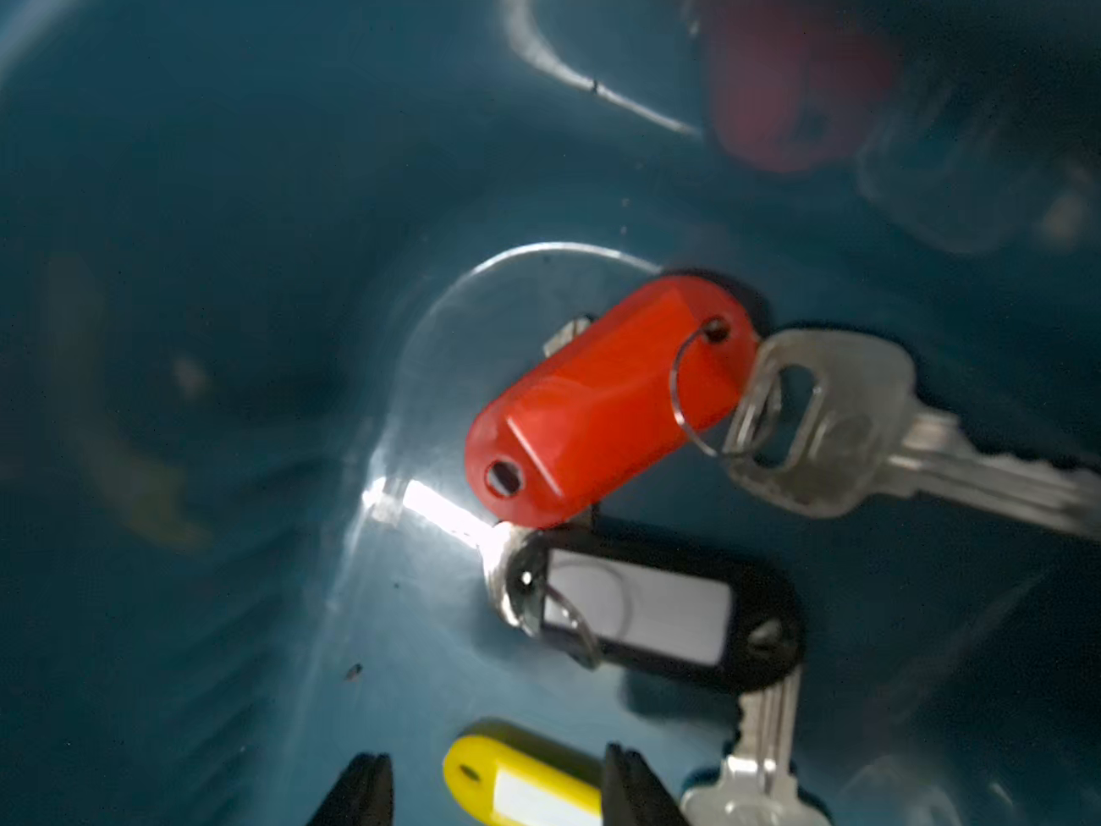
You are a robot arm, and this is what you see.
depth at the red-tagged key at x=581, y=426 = 8.4 centimeters
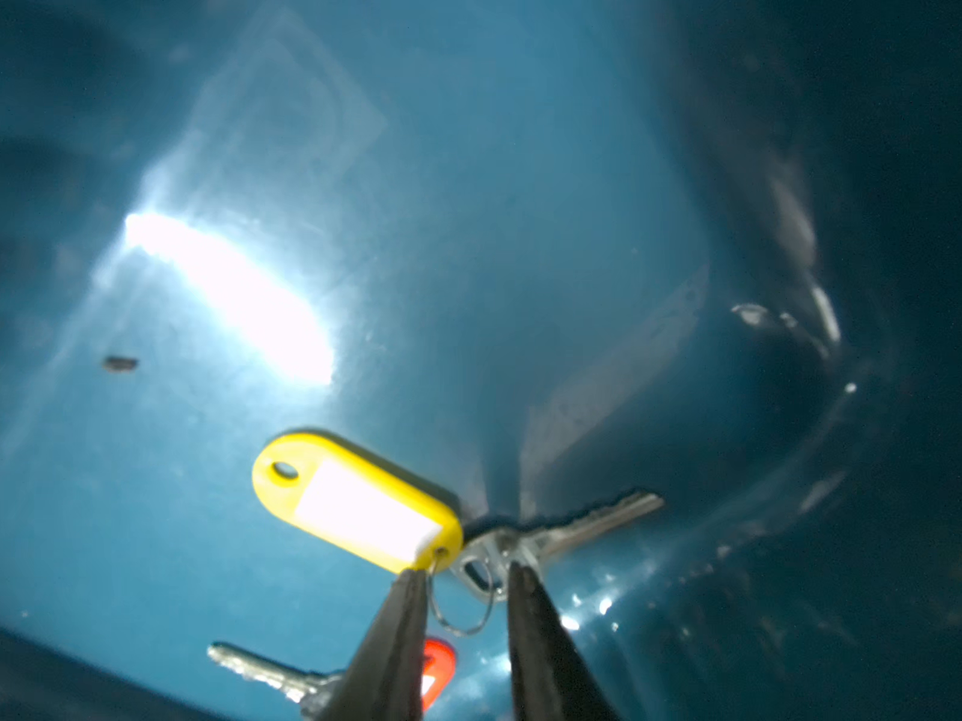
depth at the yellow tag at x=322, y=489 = 8.6 centimeters
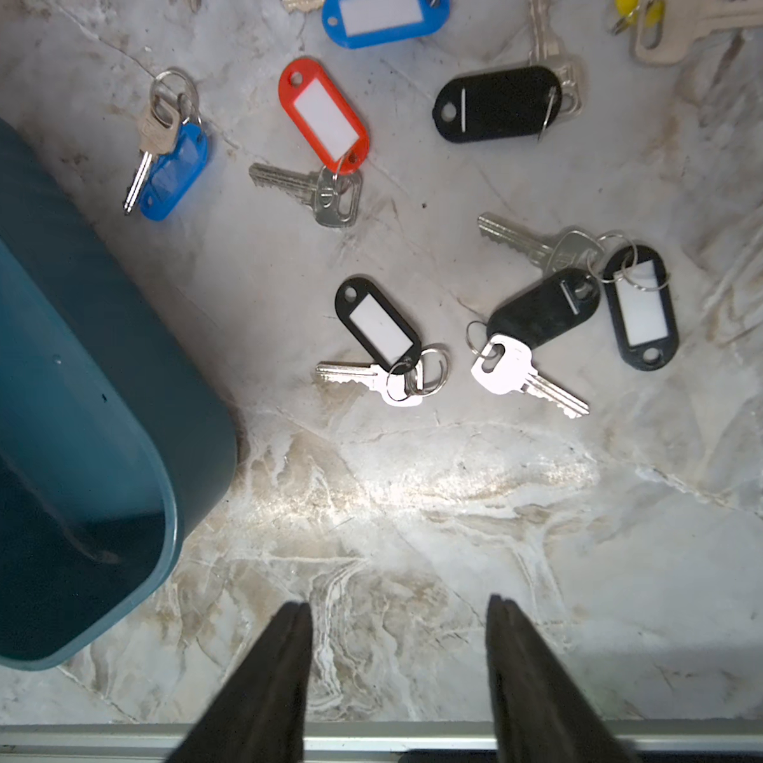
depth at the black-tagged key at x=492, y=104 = 16.5 centimeters
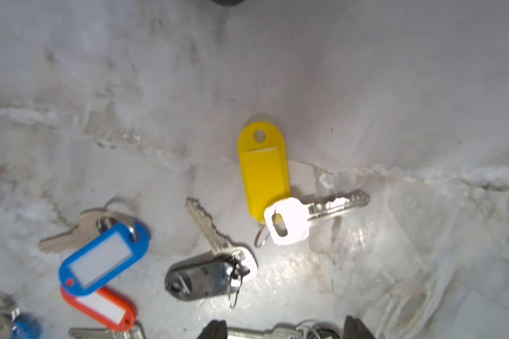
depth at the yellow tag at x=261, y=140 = 11.6 centimeters
